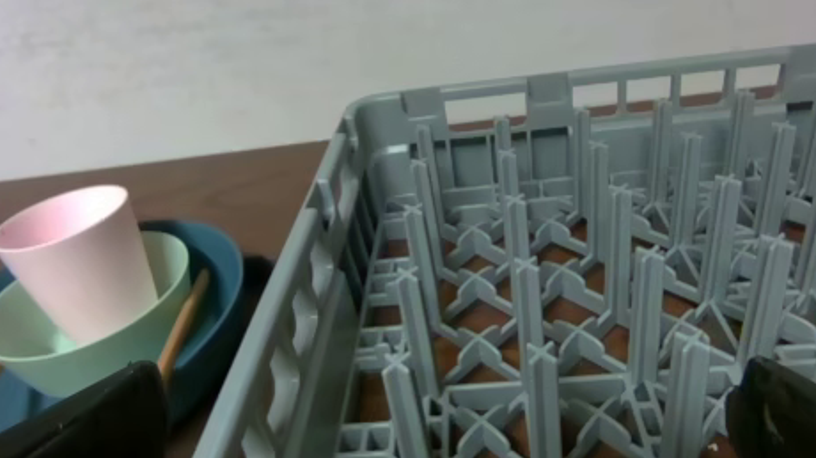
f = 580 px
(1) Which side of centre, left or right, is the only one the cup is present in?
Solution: left
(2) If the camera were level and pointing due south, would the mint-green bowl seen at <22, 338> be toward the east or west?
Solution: east
